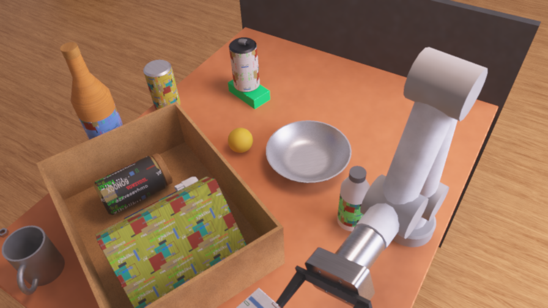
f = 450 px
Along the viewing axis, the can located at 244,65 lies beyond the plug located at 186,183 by 218 millimeters.
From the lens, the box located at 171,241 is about 741 millimeters away.
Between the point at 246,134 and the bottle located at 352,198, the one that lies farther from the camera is the point at 246,134.
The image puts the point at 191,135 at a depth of 970 millimeters.
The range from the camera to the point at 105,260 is 845 millimeters.
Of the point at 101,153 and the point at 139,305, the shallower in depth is the point at 139,305.
